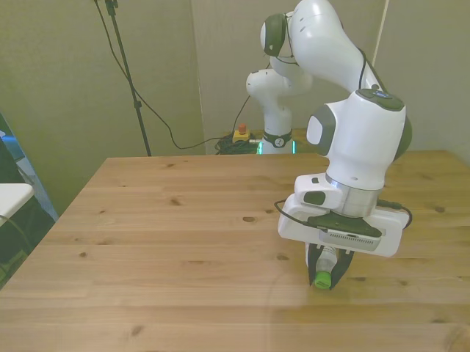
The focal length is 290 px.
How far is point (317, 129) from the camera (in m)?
0.47
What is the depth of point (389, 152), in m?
0.39
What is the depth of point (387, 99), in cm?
38.4
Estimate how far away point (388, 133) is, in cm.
38.2
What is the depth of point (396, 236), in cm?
45.9
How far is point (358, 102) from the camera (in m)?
0.40
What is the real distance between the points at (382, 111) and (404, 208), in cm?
17.3
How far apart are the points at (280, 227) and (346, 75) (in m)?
0.35
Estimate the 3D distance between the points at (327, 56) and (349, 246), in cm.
37.0
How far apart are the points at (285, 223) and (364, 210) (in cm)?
12.4
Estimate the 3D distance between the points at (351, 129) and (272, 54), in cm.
45.1
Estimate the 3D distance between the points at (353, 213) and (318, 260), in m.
0.13
